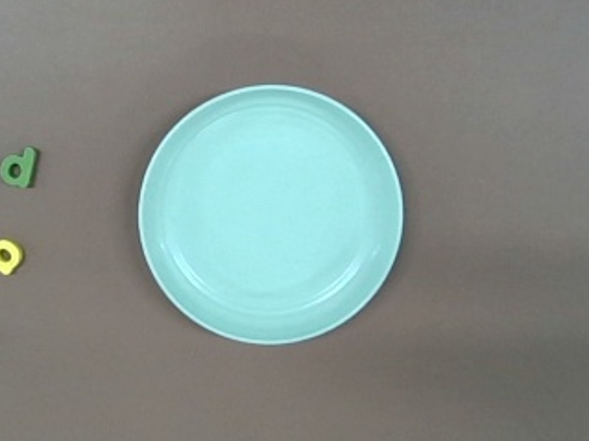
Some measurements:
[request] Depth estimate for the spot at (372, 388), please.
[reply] 59.4 cm.
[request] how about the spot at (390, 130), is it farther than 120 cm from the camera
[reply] No.
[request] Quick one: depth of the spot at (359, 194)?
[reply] 56.0 cm.
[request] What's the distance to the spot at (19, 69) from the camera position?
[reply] 53.2 cm.
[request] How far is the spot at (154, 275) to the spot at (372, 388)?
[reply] 20.1 cm.
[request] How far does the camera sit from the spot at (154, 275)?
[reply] 56.8 cm.
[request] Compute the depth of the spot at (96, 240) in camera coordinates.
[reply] 56.0 cm.
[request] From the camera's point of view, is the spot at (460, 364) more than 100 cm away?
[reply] No.
